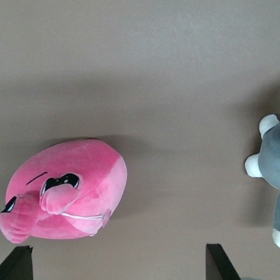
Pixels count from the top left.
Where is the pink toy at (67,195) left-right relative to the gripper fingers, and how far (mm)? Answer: left by 67 millimeters
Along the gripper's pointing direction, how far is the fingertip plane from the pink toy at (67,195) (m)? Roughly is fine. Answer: about 0.16 meters
